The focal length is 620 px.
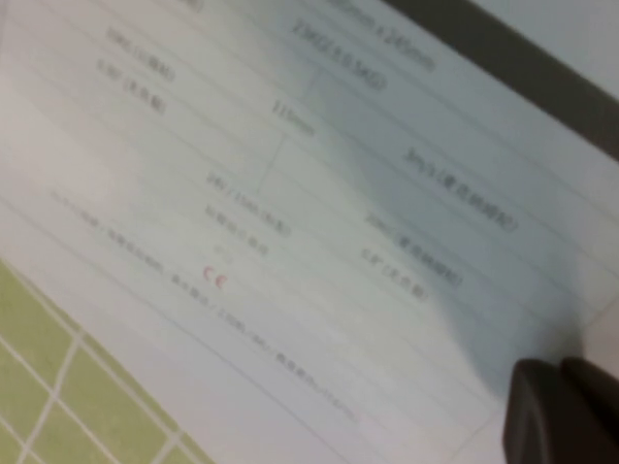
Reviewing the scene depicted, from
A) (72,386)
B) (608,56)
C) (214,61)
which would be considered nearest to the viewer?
(608,56)

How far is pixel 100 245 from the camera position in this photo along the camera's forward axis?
16.7cm

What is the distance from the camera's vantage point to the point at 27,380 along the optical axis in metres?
0.242

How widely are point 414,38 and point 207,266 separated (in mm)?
73

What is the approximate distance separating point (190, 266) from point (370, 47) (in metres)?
0.071

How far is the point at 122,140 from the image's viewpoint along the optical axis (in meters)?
0.147

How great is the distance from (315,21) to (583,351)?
3.14 inches

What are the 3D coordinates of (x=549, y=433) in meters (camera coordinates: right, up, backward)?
(0.035, -0.029, -0.091)

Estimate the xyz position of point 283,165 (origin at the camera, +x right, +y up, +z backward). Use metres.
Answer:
(-0.006, 0.014, -0.131)

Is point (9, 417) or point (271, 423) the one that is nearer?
point (271, 423)

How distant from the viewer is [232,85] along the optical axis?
0.128 m

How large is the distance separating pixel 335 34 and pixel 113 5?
50 millimetres

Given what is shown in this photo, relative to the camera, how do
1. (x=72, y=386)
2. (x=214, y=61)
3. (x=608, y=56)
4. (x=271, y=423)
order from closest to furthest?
(x=608, y=56)
(x=214, y=61)
(x=271, y=423)
(x=72, y=386)

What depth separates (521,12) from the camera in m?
0.102

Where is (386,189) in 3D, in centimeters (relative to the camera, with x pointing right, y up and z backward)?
(1.5, 0.8, -12.4)

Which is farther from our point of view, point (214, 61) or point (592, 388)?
point (214, 61)

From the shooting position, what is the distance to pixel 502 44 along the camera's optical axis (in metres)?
0.105

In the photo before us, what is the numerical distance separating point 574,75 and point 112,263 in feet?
0.396

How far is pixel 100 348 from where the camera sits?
0.210m

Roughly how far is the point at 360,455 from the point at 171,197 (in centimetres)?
7.8

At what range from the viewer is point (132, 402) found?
8.31 inches

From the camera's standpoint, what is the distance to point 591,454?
8.5 cm

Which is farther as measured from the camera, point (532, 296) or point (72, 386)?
point (72, 386)
